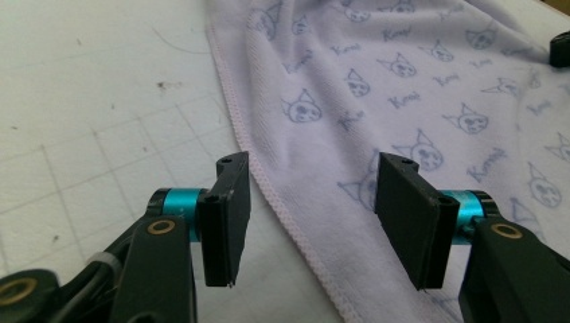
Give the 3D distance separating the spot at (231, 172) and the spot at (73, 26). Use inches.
about 6.4 in
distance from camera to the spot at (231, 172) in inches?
about 3.4 in
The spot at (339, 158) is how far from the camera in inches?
about 6.0 in
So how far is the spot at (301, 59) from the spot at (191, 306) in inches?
about 6.9 in
